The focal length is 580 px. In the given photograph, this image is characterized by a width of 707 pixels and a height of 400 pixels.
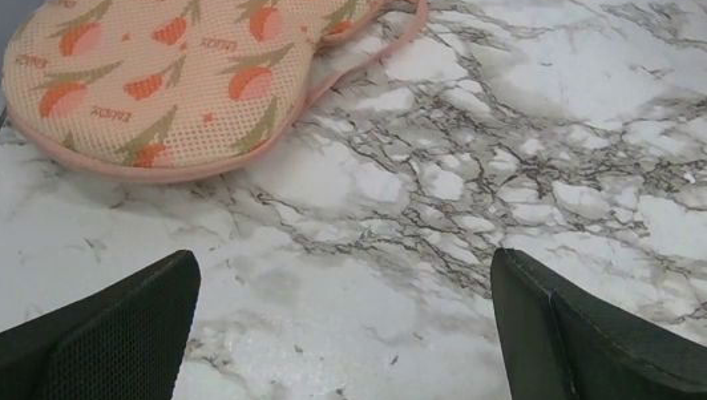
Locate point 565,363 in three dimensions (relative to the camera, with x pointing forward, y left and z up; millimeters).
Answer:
(95, -35, -27)

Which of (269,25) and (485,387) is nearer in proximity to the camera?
(485,387)

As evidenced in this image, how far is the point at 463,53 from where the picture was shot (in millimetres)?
419

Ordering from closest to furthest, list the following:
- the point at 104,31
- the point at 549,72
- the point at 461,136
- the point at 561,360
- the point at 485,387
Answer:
the point at 561,360, the point at 485,387, the point at 104,31, the point at 461,136, the point at 549,72

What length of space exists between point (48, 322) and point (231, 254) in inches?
10.09

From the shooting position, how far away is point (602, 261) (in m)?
0.362

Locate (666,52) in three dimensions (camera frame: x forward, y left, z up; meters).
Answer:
(0.430, -0.241, 0.113)

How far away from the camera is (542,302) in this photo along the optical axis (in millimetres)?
106

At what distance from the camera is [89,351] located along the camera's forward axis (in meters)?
0.090

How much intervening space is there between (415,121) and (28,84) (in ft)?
0.776

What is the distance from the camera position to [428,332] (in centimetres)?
33.9

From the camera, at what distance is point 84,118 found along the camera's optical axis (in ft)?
1.048

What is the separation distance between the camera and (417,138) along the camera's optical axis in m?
0.389

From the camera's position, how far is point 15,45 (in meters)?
0.345

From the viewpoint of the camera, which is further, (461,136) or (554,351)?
(461,136)

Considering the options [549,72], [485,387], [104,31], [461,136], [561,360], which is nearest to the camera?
[561,360]

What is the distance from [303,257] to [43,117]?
0.546 ft

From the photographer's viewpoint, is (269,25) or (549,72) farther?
(549,72)

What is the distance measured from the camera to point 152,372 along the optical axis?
11.6cm

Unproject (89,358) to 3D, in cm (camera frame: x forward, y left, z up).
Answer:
(9.0, 4.1, -2.4)

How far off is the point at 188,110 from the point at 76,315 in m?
0.238

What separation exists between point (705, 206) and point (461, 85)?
18.5 cm

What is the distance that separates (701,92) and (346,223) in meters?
0.286
